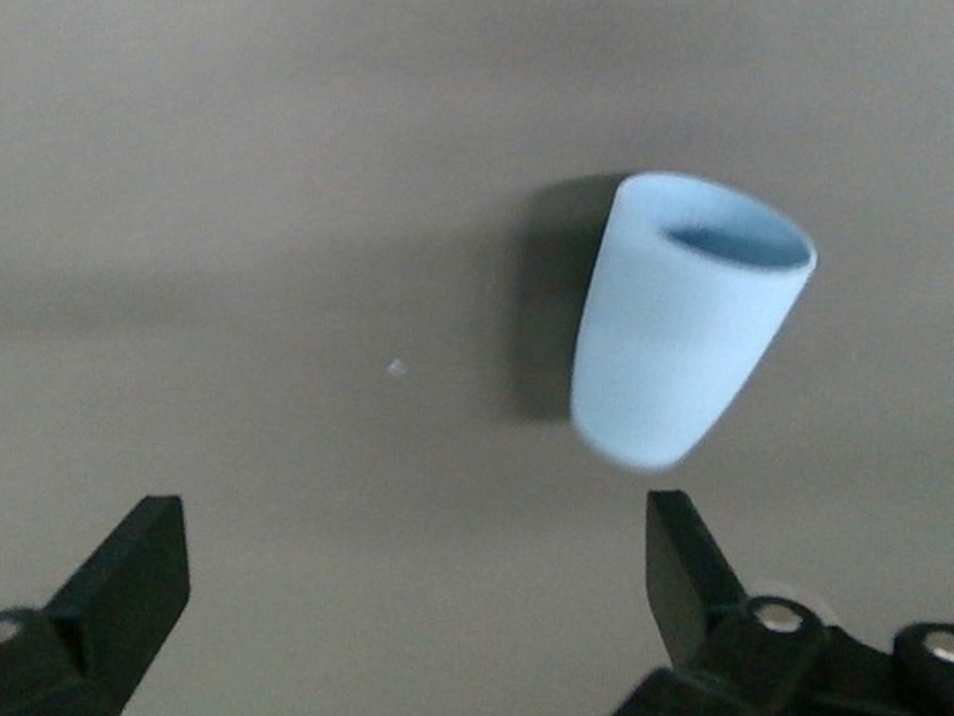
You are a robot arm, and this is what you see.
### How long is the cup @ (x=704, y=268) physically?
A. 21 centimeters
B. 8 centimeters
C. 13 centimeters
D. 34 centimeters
C

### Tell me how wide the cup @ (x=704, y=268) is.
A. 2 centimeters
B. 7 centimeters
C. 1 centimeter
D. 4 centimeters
B

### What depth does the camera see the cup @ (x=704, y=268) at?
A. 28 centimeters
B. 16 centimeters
A

